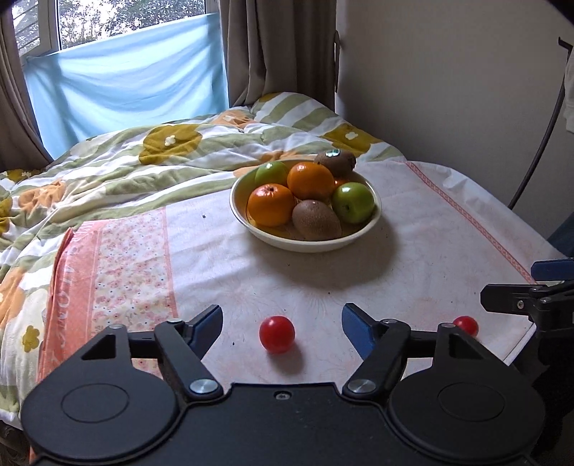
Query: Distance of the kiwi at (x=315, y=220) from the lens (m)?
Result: 0.294 m.
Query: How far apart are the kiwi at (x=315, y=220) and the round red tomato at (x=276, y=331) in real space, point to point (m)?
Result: 0.131 m.
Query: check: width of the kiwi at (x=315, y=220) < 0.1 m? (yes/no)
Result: Yes.
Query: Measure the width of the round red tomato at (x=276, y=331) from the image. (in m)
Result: 0.031 m.
